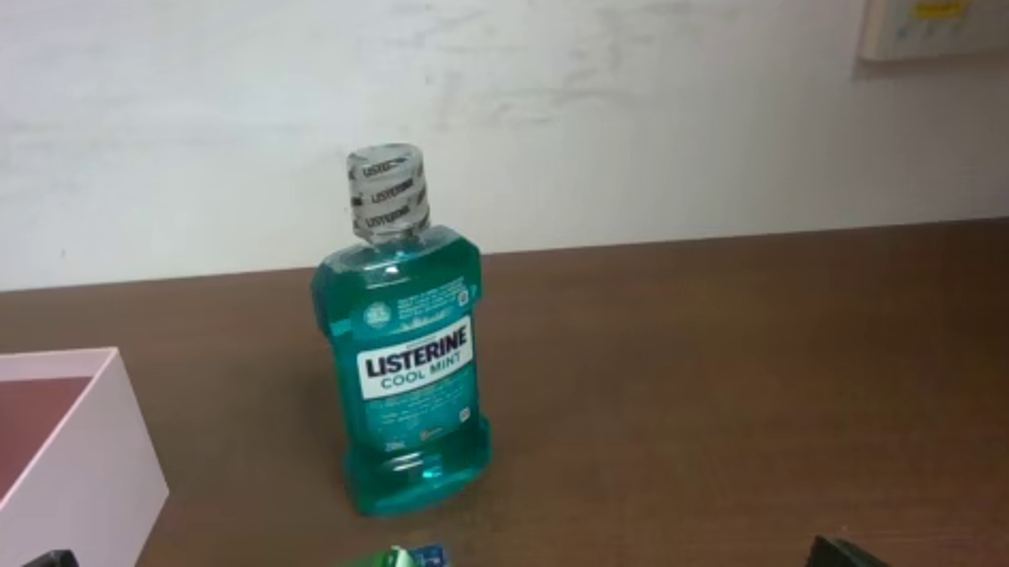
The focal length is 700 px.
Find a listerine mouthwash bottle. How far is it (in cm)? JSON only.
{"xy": [398, 283], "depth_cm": 28.9}
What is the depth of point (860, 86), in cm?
55.1
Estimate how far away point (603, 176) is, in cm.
59.1
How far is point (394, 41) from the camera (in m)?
0.54
